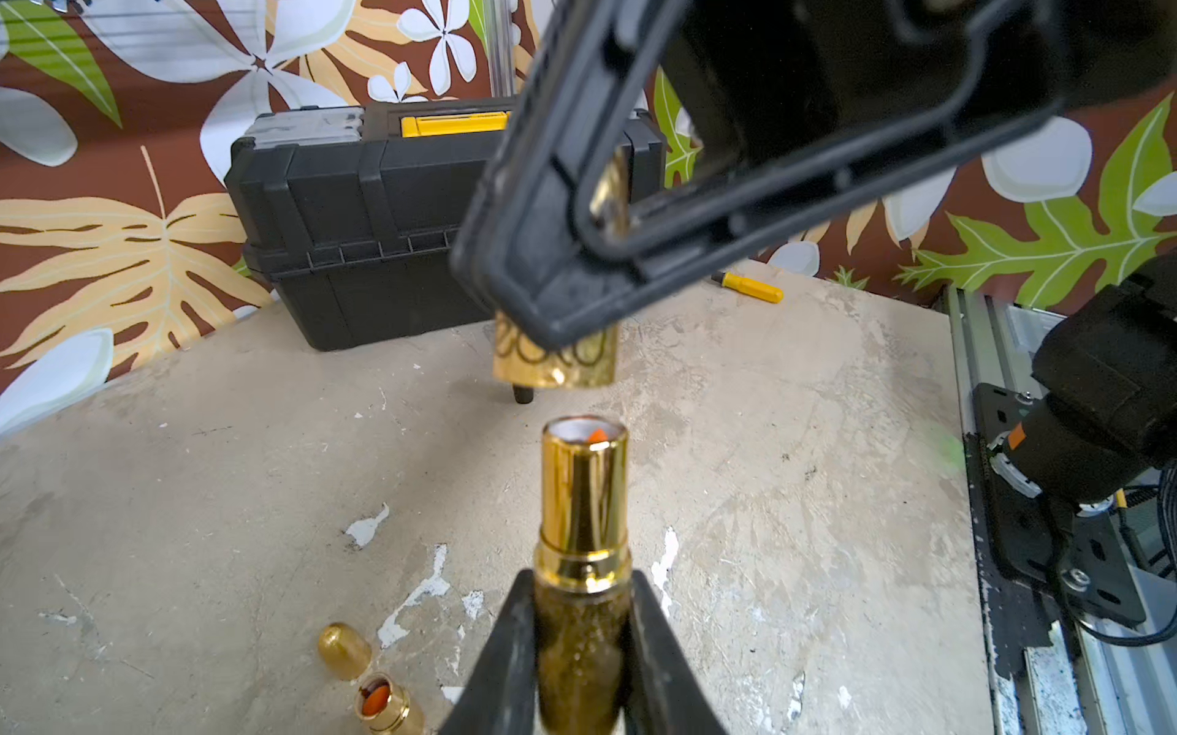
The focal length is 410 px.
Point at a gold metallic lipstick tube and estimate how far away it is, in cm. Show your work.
Location: (582, 549)
Edges: (535, 575), (631, 575)
Span in pixels = 631 - 535 = 96 px
Real span ~ 1.8 cm
Distance from the camera = focal length * real span / span in pixels = 410 * 1.8 / 96 = 7.7 cm
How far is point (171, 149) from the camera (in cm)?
41.5
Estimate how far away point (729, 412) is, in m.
0.39
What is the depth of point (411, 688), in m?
0.23
